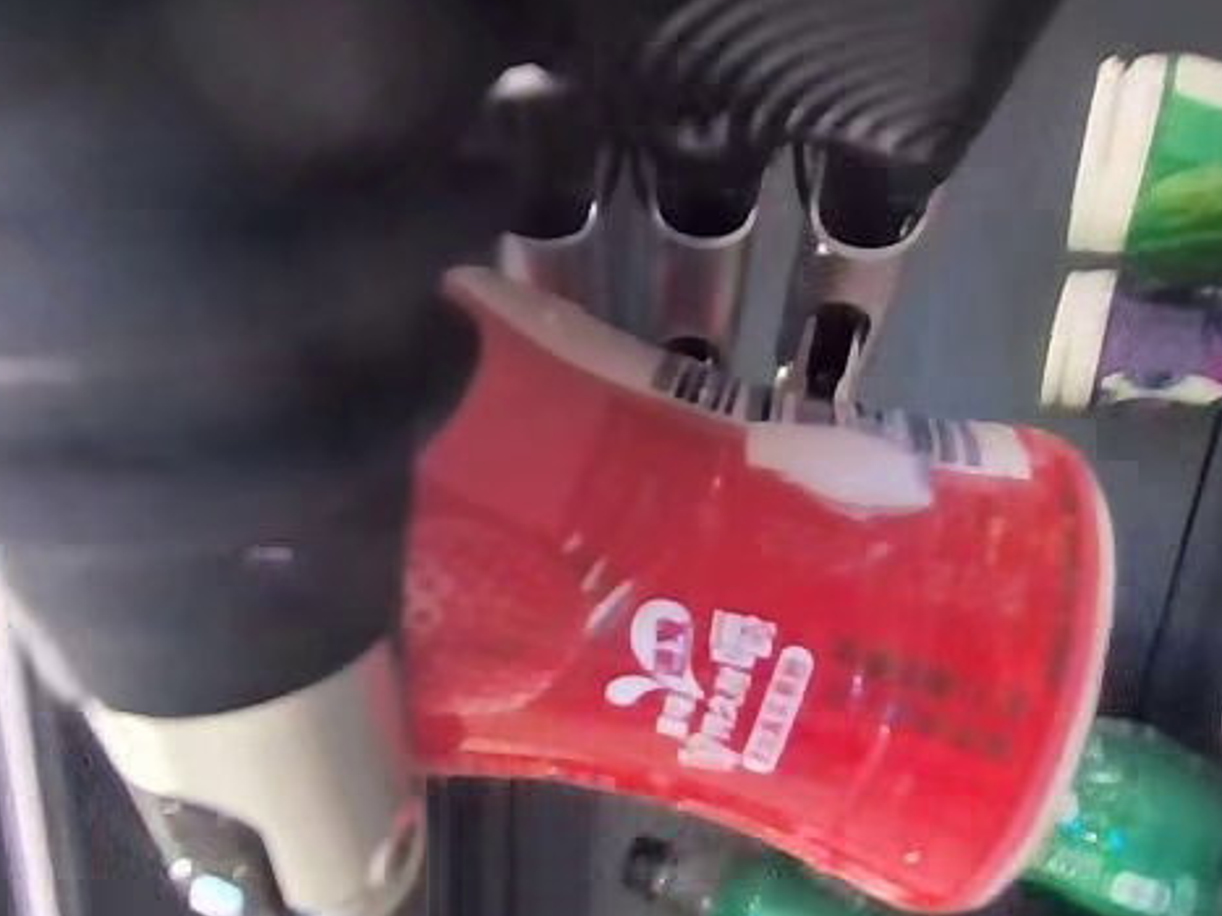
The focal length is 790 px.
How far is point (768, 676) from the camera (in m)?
0.09
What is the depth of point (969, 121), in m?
0.08
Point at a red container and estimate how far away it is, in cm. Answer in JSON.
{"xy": [822, 639], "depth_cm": 8.9}
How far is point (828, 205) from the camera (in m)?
0.10
